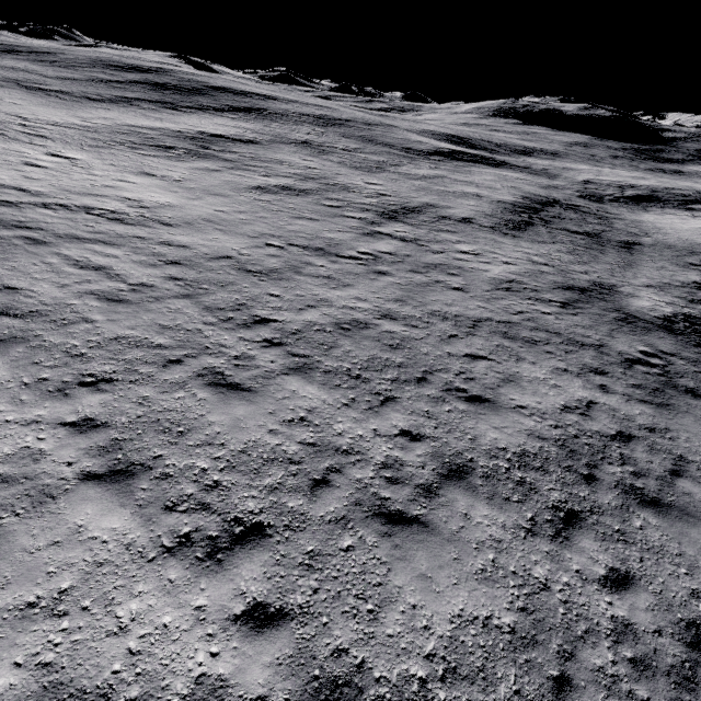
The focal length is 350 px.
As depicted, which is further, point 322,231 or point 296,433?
point 322,231

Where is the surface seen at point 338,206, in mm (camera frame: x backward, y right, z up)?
(-21156, -694, 8694)

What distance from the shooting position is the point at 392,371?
9023 mm

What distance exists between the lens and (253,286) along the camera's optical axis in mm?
11141

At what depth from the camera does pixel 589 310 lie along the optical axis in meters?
14.8

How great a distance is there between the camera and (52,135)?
23.3m

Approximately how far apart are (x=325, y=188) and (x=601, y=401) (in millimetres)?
21109

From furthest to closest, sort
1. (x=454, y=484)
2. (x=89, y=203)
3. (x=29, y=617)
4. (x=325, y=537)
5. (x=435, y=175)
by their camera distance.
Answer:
(x=435, y=175)
(x=89, y=203)
(x=454, y=484)
(x=325, y=537)
(x=29, y=617)

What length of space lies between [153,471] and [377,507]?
3.65 m

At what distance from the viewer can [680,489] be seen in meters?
7.75

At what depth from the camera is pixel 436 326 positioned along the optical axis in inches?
449

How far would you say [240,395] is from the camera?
7.20m

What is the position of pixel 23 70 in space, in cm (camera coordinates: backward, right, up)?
(-4678, -4364, 3735)

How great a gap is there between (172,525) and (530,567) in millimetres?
5595

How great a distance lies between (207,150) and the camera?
93.4 ft

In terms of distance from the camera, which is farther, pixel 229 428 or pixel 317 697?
pixel 229 428

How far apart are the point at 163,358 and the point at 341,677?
6.36 metres

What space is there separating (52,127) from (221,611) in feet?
114

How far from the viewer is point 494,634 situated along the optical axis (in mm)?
4812

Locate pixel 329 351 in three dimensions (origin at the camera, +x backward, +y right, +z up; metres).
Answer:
(-9.17, -0.56, -0.01)

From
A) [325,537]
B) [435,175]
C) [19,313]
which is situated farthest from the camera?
[435,175]

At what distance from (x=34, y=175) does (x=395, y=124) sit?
235ft

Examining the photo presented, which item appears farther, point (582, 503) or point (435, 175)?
point (435, 175)
